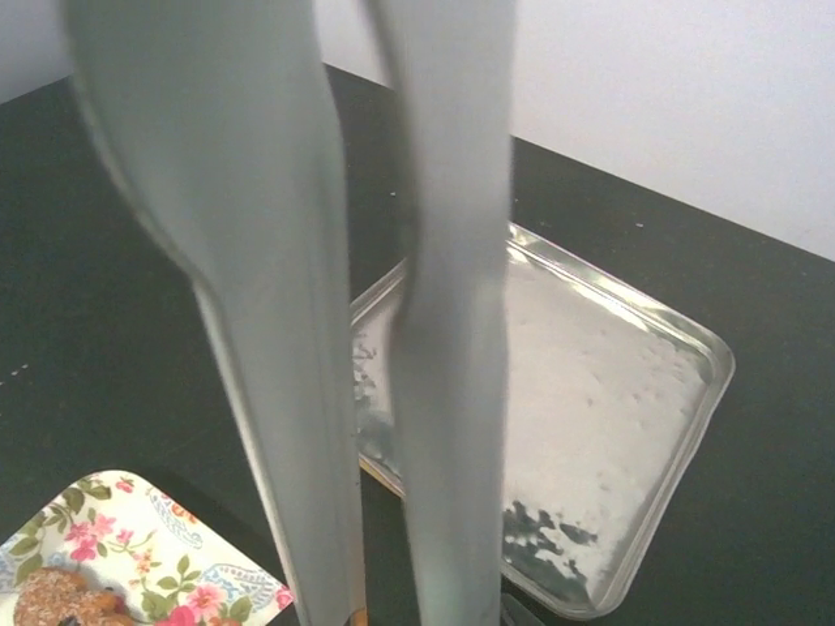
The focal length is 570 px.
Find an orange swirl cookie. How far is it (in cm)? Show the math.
Pixel: (56, 603)
Endpoints: (18, 596), (116, 596)
Span in pixels = 116 - 18 = 98 px
Physical span ≈ 3.7 cm
Depth = focal length × physical span / span in pixels = 570 × 3.7 / 98 = 21.5 cm
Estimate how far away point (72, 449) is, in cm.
26.4
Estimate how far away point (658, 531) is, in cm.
24.9
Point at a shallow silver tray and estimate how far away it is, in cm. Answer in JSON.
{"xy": [621, 371], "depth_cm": 30.3}
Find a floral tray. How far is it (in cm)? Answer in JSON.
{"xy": [110, 531], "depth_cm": 23.7}
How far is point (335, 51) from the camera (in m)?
0.539
